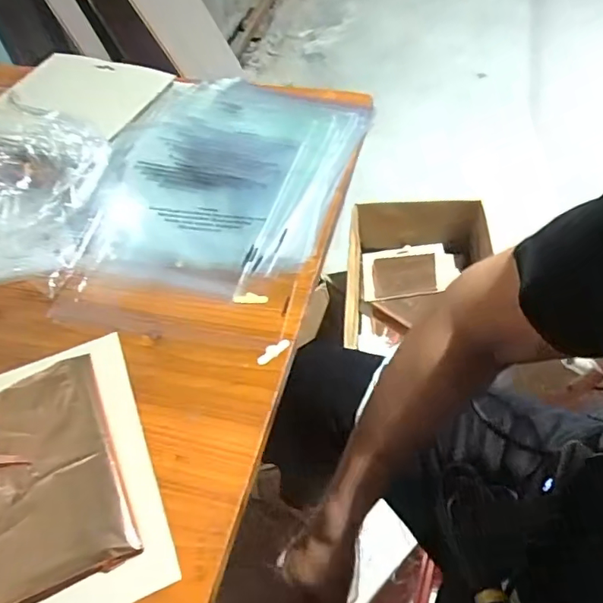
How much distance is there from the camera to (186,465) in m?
0.33

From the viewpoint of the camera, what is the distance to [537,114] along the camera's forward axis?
2.45 m

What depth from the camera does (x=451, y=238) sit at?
1198 millimetres

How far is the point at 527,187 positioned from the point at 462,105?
1.959 ft

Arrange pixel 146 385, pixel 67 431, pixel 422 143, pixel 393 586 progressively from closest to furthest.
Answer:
1. pixel 67 431
2. pixel 146 385
3. pixel 393 586
4. pixel 422 143

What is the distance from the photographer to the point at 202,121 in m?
0.55

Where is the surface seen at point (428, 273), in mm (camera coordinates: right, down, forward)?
(307, -69, 1196)

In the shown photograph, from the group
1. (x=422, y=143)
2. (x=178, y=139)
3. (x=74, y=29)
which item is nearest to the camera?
(x=178, y=139)

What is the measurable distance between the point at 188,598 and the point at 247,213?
0.997 ft

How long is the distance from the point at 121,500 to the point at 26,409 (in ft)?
0.32

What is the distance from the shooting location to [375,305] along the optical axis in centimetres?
113.0

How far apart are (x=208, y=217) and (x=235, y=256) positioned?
0.183 ft

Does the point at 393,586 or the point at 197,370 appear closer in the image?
the point at 197,370

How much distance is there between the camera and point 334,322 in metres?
0.90

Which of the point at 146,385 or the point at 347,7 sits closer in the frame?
the point at 146,385

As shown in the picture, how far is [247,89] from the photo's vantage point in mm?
574

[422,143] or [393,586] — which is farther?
[422,143]

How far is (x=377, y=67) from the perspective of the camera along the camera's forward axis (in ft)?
7.11

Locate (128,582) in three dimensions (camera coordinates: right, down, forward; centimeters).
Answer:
(-10.0, 16.2, 28.8)

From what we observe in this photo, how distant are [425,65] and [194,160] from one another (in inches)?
79.68

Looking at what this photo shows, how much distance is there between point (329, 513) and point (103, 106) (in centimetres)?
54.5

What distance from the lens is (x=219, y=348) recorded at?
382mm

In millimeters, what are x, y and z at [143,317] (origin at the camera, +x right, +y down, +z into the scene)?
(-128, 13, 405)
